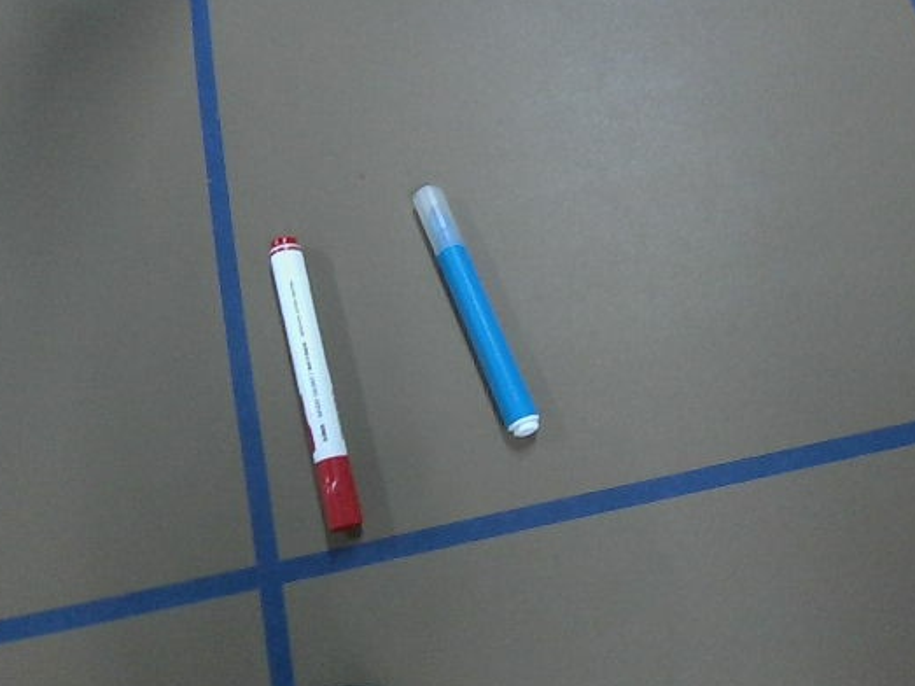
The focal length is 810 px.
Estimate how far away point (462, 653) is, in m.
0.341
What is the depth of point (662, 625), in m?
0.344
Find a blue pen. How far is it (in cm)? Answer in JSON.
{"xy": [518, 413], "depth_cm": 36.2}
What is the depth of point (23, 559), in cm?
35.6
